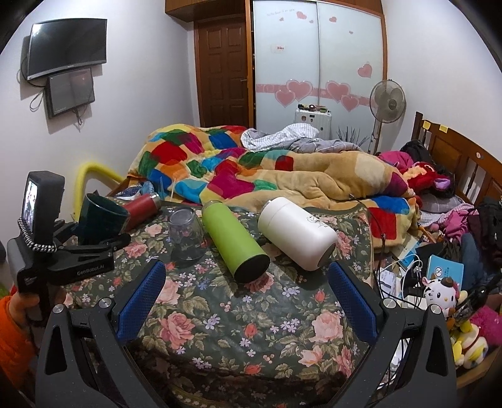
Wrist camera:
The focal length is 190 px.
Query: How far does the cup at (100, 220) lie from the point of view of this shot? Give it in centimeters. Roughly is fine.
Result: Seen from the camera, the cup at (100, 220) lies at a depth of 17cm.
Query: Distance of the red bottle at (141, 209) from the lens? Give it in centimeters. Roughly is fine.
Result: The red bottle at (141, 209) sits 42cm from the camera.
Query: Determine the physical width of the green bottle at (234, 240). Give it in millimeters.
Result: The width across the green bottle at (234, 240) works out to 61mm.
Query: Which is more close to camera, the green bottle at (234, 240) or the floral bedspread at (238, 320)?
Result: For the green bottle at (234, 240) versus the floral bedspread at (238, 320), closer to the camera is the floral bedspread.
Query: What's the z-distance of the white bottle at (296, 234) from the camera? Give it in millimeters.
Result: Relative to the camera, the white bottle at (296, 234) sits at a depth of 293mm.
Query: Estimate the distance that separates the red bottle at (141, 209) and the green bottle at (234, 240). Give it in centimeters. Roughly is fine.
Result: The segment joining the red bottle at (141, 209) and the green bottle at (234, 240) has a length of 26cm.
